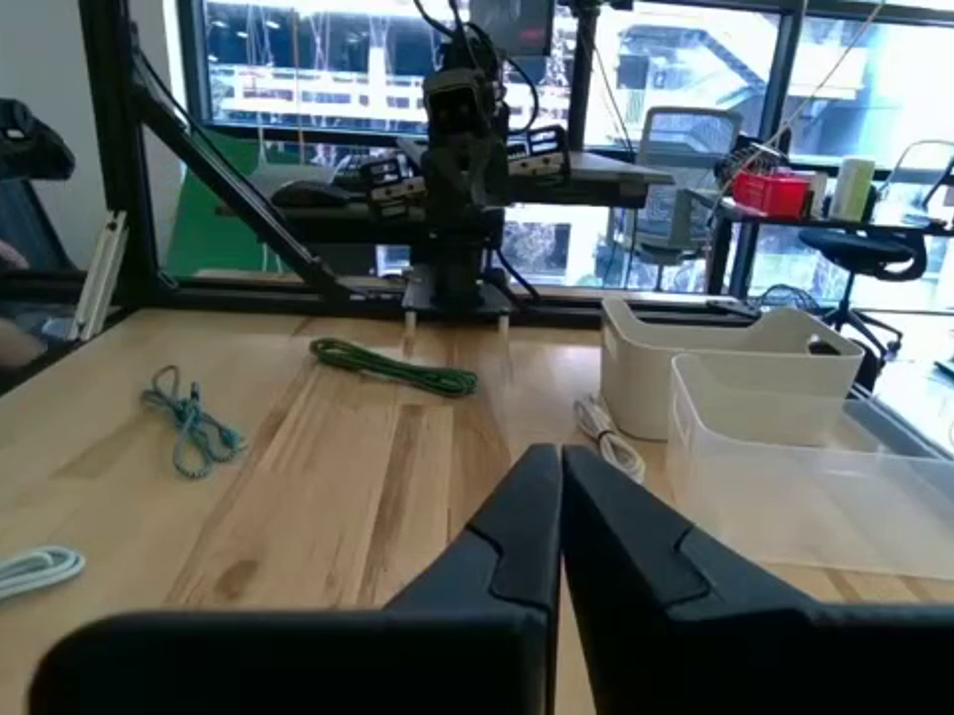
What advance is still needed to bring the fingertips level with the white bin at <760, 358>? Approximately 0.358 m.
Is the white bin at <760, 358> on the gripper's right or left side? Right.
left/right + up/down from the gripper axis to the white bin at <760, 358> Right by 0.180 m, then down by 0.115 m.
